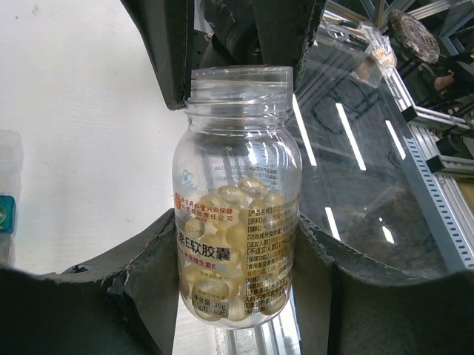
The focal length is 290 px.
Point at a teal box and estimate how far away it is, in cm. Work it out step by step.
Position in the image: (7, 201)
Edge pixels: (7, 196), (7, 233)
Size in the image = 233 - 196 = 37 px
True size: about 2.8 cm
Depth = focal length * true size / size in the image = 290 * 2.8 / 37 = 21.9 cm
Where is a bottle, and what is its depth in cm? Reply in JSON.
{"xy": [238, 158], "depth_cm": 9.3}
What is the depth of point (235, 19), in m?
0.279
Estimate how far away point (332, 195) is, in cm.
41.0
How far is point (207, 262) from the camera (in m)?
0.104
